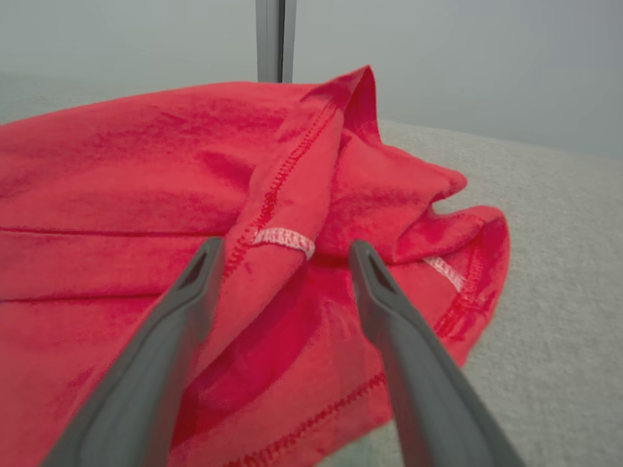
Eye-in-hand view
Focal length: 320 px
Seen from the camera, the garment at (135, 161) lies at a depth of 14 cm.
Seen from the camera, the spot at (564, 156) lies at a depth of 29 cm.
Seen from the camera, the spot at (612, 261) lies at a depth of 18 cm.
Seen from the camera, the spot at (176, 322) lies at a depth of 7 cm.
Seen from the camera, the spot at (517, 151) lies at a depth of 28 cm.
